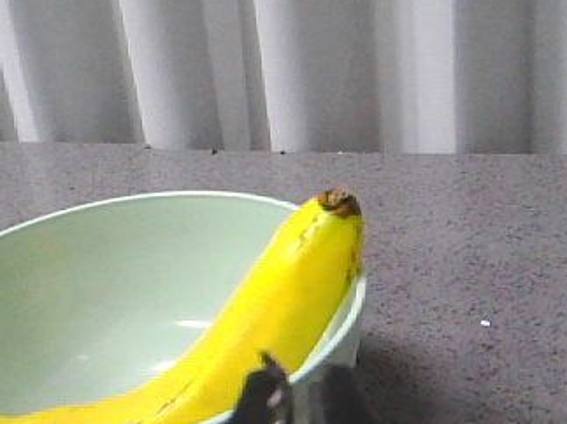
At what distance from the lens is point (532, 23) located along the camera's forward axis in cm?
67.3

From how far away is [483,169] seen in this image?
2.178 feet

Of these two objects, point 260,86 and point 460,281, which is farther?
point 260,86

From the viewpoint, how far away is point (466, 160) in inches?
26.87

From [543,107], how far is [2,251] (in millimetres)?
460

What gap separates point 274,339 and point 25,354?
142 millimetres

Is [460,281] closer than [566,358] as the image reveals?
No

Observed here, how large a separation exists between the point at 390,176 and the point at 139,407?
1.207ft

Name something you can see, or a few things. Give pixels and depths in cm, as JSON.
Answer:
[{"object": "banana", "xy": [213, 361], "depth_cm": 34.2}]

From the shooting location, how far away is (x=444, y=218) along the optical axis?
59.2 centimetres

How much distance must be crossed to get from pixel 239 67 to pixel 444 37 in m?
0.190

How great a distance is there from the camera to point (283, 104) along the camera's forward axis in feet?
2.451

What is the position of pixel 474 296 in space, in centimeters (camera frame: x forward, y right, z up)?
(49.7, 11.1, -4.9)

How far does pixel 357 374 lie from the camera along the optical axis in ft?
1.457

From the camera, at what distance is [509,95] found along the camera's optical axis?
2.285ft

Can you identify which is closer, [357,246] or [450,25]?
[357,246]

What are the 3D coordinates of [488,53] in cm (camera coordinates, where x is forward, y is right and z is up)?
(67.7, 16.2, 12.6)

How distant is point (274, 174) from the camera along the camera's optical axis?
70.3 cm
